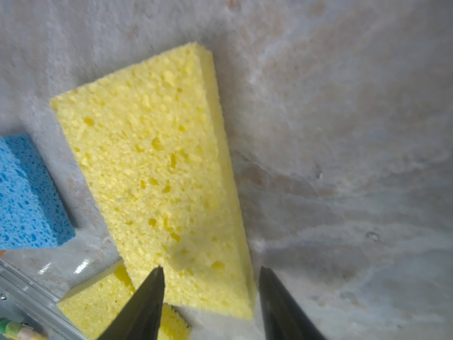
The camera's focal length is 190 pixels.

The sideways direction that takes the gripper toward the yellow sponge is left.
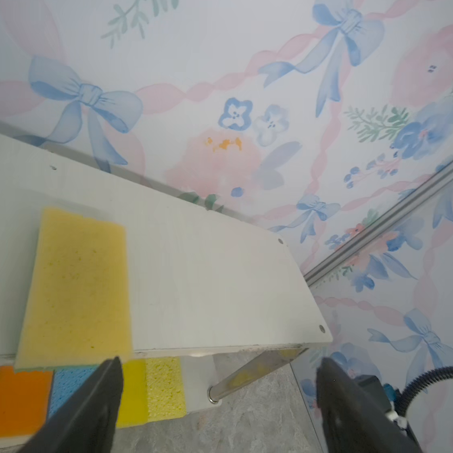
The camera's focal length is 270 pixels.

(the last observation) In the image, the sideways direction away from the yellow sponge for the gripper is right.
